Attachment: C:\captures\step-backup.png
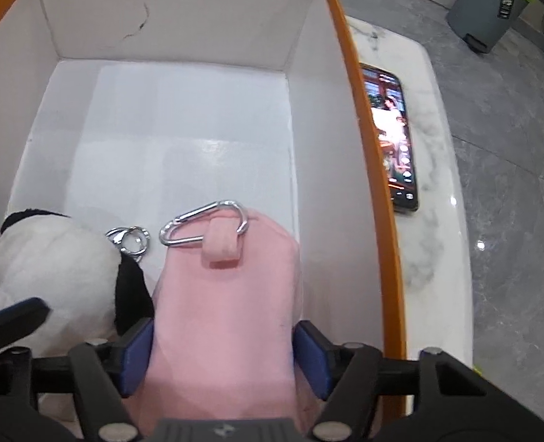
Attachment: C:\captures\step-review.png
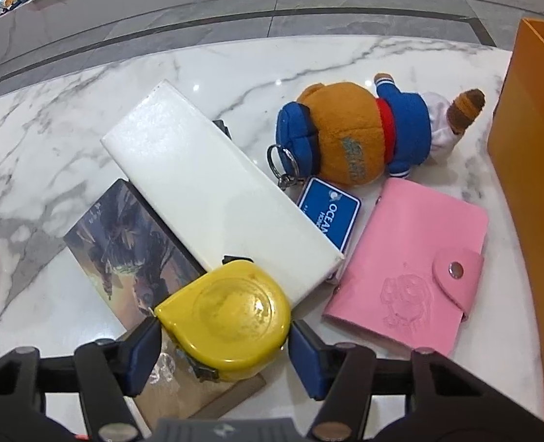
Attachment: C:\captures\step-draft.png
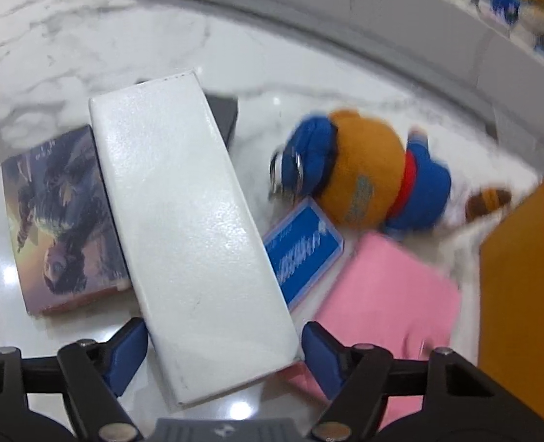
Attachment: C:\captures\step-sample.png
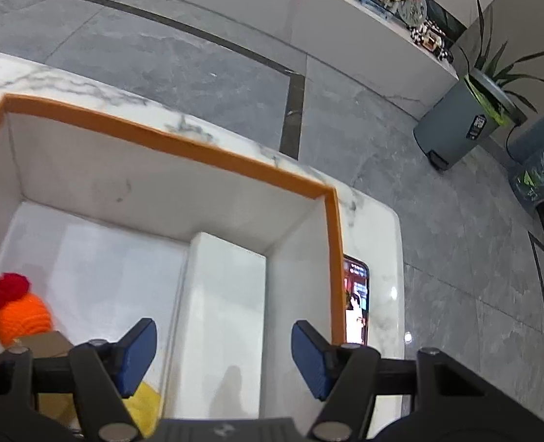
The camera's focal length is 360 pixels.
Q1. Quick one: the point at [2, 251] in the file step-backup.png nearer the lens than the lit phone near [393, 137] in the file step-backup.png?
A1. yep

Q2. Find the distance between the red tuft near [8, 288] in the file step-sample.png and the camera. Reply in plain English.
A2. It's 17.5 cm away.

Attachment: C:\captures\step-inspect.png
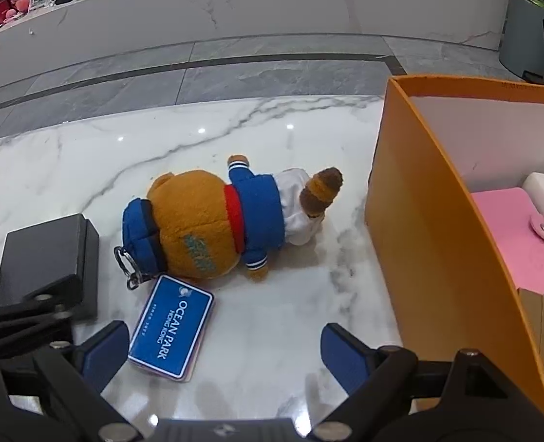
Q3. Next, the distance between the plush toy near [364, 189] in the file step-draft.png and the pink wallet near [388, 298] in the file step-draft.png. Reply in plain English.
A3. 6.0 cm or so.

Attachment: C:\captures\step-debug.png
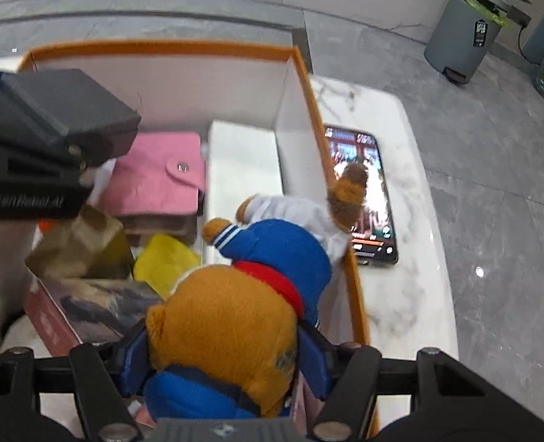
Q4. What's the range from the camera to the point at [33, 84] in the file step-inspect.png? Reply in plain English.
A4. I'd say 132.1 cm.

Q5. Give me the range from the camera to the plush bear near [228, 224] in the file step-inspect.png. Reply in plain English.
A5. Looks like 21.2 cm.

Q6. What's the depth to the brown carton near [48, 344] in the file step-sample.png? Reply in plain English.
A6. The depth is 17.2 cm.

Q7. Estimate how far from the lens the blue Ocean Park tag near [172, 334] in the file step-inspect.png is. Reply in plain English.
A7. 20.5 cm, roughly.

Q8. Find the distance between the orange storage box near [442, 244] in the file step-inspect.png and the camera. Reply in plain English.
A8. That's 14.8 cm.

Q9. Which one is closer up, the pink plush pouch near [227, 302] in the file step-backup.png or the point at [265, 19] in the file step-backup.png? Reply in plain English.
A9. The pink plush pouch near [227, 302] in the file step-backup.png is closer.

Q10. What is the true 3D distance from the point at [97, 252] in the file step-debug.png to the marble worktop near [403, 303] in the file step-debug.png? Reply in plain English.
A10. I get 24.4 cm.

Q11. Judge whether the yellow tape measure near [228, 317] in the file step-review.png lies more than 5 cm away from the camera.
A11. yep

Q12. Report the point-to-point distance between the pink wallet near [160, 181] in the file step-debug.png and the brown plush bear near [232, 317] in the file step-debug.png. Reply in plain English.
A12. Best guess: 18.3 cm.

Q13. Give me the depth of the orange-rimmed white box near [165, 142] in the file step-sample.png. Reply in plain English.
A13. It's roughly 19.7 cm from the lens.

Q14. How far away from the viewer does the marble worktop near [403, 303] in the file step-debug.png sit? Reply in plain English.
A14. I'd estimate 29.7 cm.

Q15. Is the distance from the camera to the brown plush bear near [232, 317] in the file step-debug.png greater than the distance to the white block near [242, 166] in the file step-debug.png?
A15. nope

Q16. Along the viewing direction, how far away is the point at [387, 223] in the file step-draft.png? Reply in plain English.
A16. Close to 21.5 cm.

